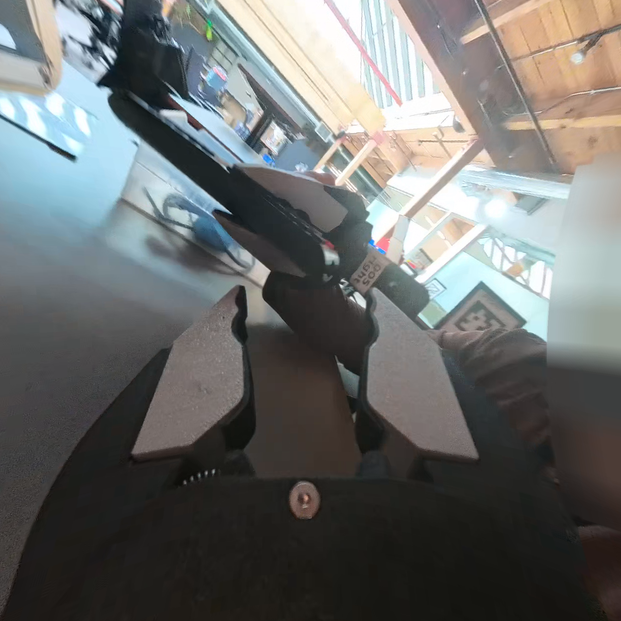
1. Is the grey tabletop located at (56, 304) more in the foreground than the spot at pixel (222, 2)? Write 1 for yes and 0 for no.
1
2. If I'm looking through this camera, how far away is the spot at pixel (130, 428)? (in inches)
2.6 inches
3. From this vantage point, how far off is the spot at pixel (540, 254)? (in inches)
153.0 inches
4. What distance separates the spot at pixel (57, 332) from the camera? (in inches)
6.6 inches
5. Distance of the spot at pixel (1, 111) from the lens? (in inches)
11.0 inches
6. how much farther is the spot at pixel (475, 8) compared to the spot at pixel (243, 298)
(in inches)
118.4 inches
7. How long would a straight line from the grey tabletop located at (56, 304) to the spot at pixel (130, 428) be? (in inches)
6.9 inches
